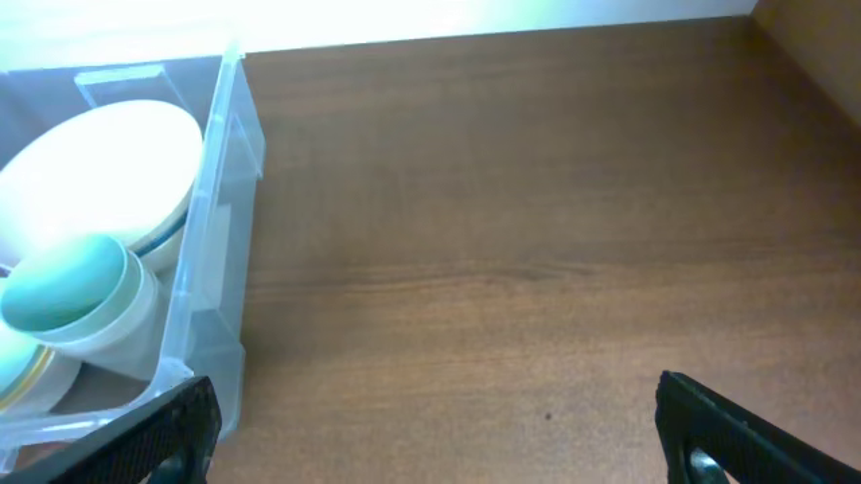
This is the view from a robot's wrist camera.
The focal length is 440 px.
**Question:** How far is the cup at <74, 291> from me, looking through this camera, in mm?
**Answer:** about 300 millimetres

**Question:** How far does the cup at <74, 291> sit to either side of the jaws, in mm?
**Answer:** 246 millimetres left

